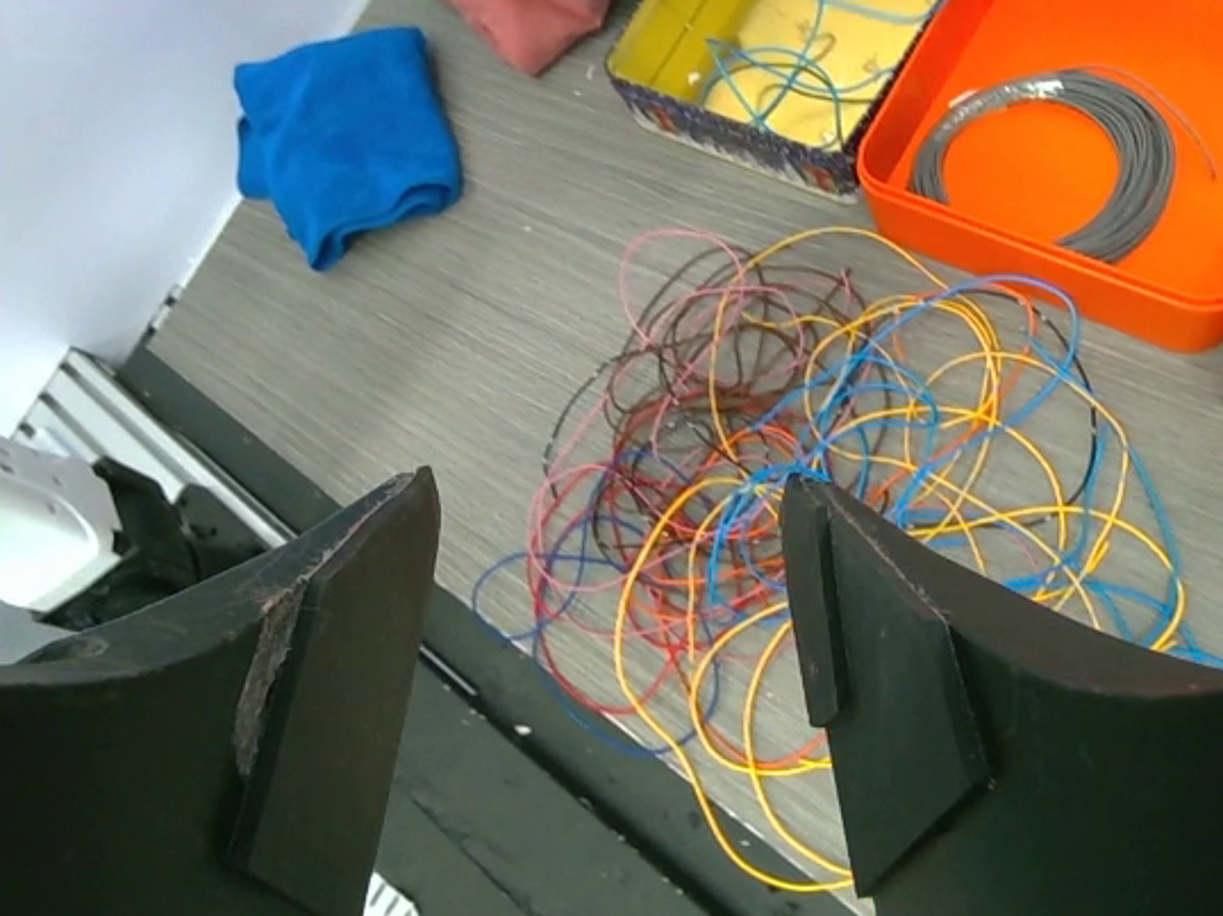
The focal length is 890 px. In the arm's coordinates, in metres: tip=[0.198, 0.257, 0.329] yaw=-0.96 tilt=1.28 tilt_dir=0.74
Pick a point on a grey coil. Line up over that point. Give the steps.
Grey coil: at (1130, 121)
Going straight down, the gripper lands at: (890, 661)
Gap right in the image: about 0.146 m
Gap up in the image: about 0.253 m
Image right, in the arm's axes = (cos(yaw), sin(yaw)) = (cos(-0.96), sin(-0.96)) = (0.574, -0.819)
Image up, in the arm's axes = (-sin(yaw), cos(yaw)) = (0.819, 0.574)
Move = gap right * image right + gap up * image up = 0.146 * (0.574, -0.819) + 0.253 * (0.819, 0.574) = (0.291, 0.026) m
New position = tip + move = (0.198, 0.257) + (0.291, 0.026) = (0.489, 0.283) m
Length of the move = sqrt(0.291^2 + 0.026^2) = 0.292 m
Lined up already (within 0.02 m)? 0.292 >= 0.02, so no
